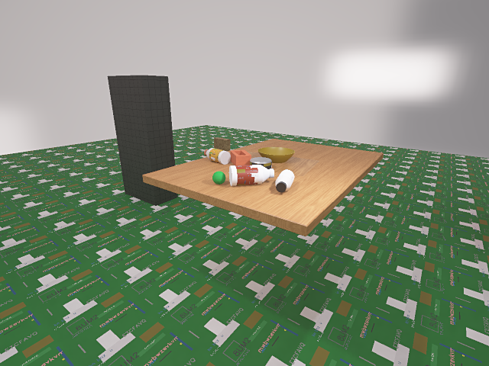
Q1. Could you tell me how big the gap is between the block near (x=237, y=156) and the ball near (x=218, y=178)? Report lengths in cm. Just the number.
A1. 18.1

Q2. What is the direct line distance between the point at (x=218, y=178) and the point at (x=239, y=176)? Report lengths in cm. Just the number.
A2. 6.8

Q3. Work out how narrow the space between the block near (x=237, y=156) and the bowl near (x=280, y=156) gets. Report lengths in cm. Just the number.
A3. 5.0

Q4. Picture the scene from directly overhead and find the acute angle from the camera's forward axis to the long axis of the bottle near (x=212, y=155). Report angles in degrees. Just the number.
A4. 44

